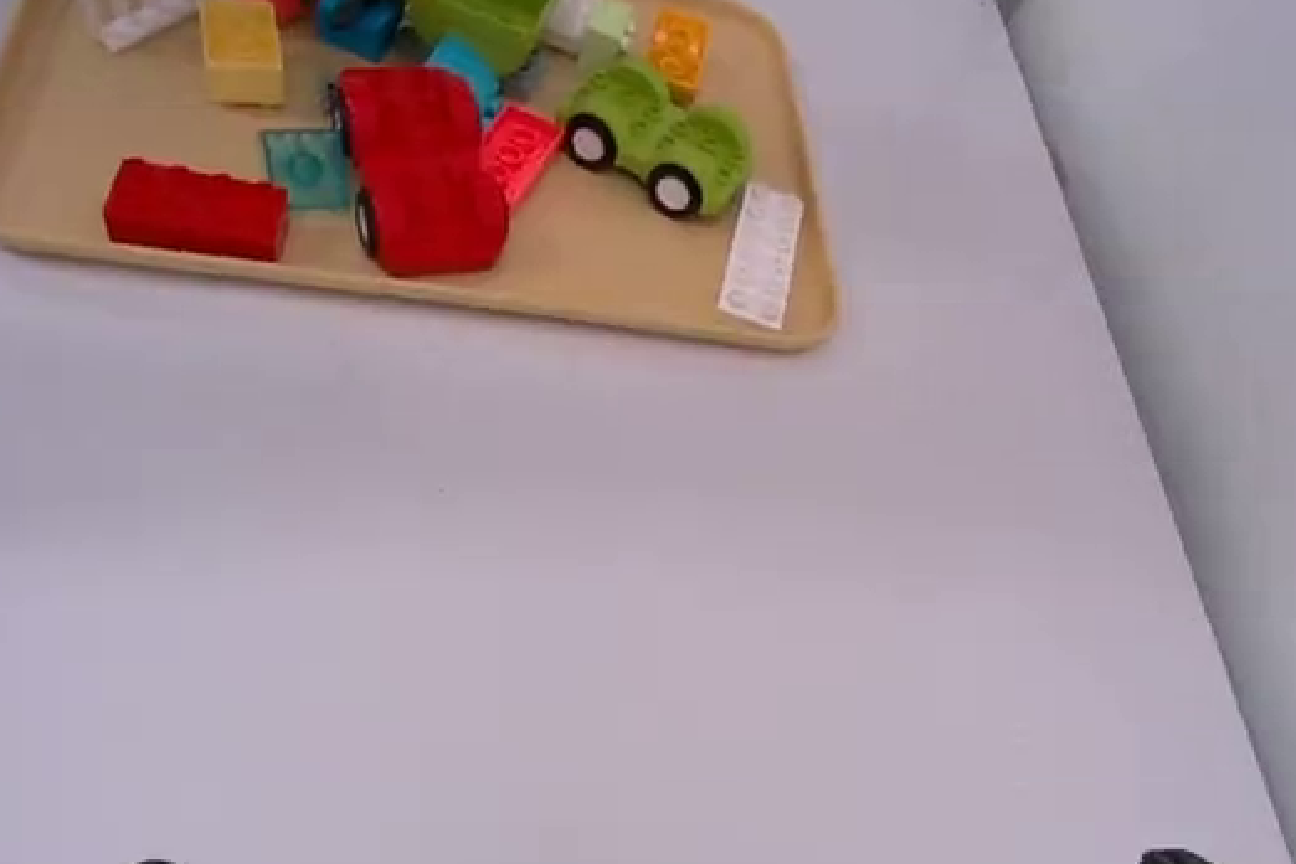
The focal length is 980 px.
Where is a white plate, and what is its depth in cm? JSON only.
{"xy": [763, 256], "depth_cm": 47.7}
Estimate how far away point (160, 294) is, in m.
0.39
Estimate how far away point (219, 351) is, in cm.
38.3
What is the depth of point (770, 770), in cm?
35.9
